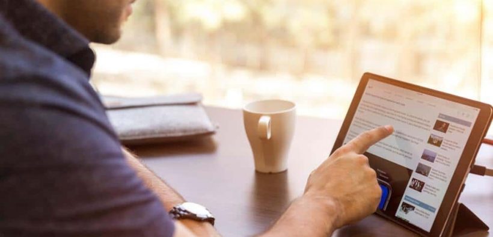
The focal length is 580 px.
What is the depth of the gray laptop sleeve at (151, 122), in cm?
121.9
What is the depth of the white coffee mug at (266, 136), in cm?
102.6
